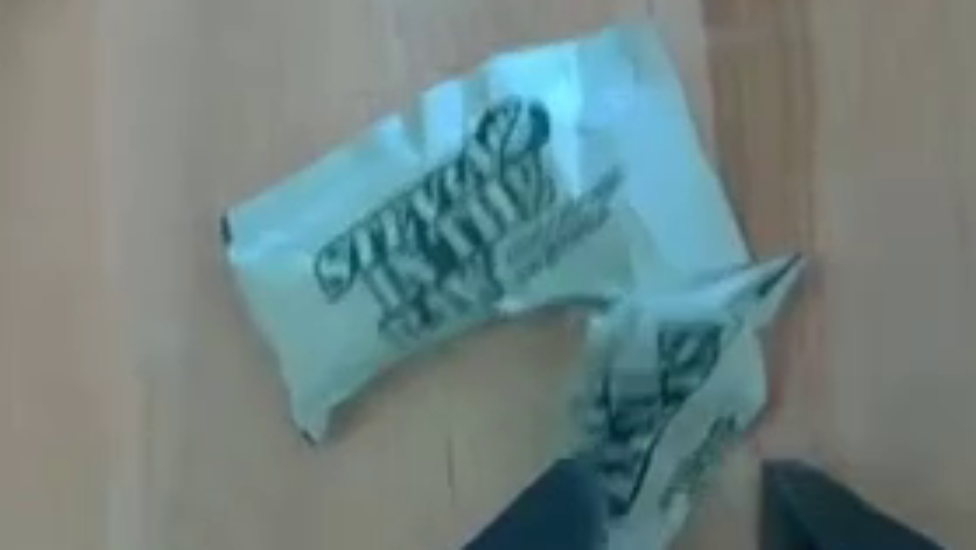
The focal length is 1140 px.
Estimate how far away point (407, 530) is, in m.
0.134
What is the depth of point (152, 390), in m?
0.150
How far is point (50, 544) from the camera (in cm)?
15.3
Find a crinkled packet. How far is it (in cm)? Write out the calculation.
Position in the image: (526, 197)
Edges: (252, 312), (695, 128)
Size in the image = √((695 - 252)² + (312 - 128)²) = 480 px
Real size ≈ 5.8 cm
Distance = focal length · real size / size in the image = 1140 · 5.8 / 480 = 13.8 cm
